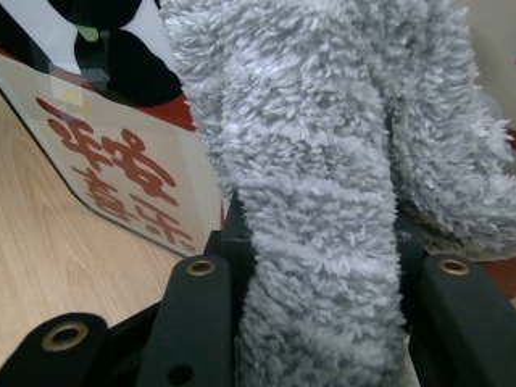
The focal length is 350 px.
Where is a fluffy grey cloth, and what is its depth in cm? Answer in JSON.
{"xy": [316, 200], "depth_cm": 7.1}
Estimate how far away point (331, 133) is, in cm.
7.0
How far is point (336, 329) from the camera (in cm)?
6.9
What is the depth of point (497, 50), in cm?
7.3
